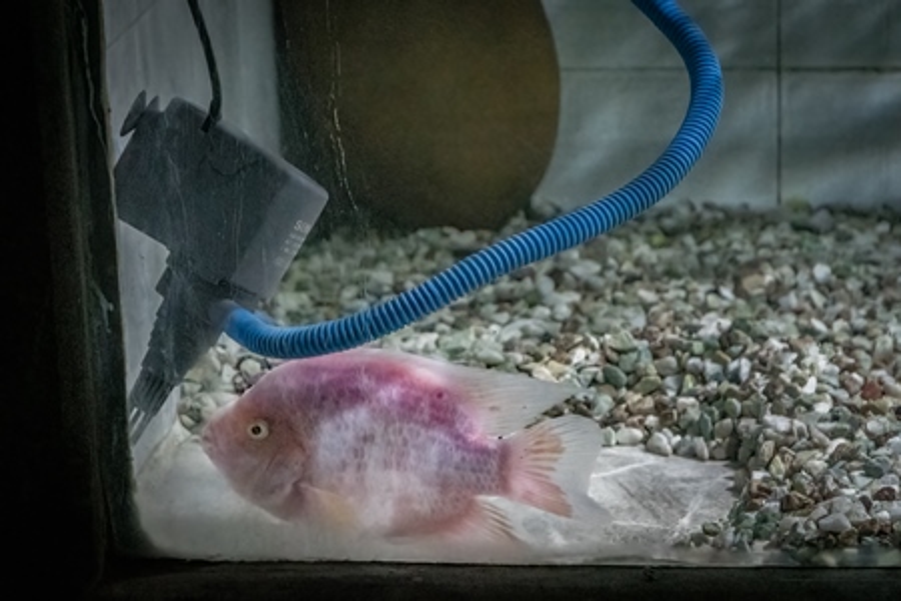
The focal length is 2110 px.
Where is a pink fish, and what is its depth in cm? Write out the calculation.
Position in the image: (403, 445)
Endpoints: (203, 437), (595, 457)
Apparent size = sqrt((595 - 203)^2 + (457 - 437)^2) = 393 px
Actual size: about 22.5 cm
Distance = focal length * actual size / apparent size = 2110 * 22.5 / 393 = 120.8 cm
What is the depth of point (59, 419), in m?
1.231
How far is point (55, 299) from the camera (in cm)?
121.4
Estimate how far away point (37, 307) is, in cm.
121.5
